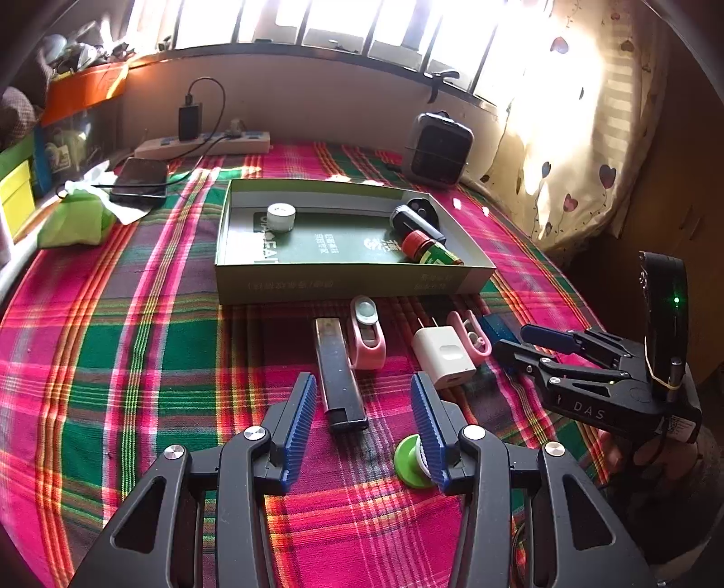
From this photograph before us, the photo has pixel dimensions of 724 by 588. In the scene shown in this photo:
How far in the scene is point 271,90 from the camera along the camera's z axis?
16.59 inches

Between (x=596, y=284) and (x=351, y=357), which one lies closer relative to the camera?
(x=351, y=357)

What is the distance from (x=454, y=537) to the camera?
10.9cm

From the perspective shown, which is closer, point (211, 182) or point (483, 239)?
point (211, 182)

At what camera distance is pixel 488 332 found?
0.217 metres

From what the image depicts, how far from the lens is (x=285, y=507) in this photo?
0.354 ft

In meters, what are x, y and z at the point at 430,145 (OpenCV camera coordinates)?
(0.120, -0.279, 0.413)

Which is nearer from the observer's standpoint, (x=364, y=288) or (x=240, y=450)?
(x=240, y=450)

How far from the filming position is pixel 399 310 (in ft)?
0.728

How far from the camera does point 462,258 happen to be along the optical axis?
0.288 meters

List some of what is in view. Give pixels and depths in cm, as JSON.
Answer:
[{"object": "red cap", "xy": [414, 244], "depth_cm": 25.2}, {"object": "white round cap", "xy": [281, 217], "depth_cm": 24.0}, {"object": "long black rectangular lighter", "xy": [340, 370], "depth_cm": 16.1}, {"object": "white wall charger", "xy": [446, 355], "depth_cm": 17.6}, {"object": "pink clip", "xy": [366, 334], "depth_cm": 17.6}]

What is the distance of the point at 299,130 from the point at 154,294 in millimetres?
501

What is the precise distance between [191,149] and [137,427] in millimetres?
444

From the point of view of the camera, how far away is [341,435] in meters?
0.143

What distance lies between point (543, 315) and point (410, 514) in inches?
10.54

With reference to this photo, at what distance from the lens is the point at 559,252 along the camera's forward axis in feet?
1.960

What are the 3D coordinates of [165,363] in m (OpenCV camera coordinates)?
(-0.122, 0.035, 0.140)

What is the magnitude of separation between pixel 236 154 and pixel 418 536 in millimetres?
530
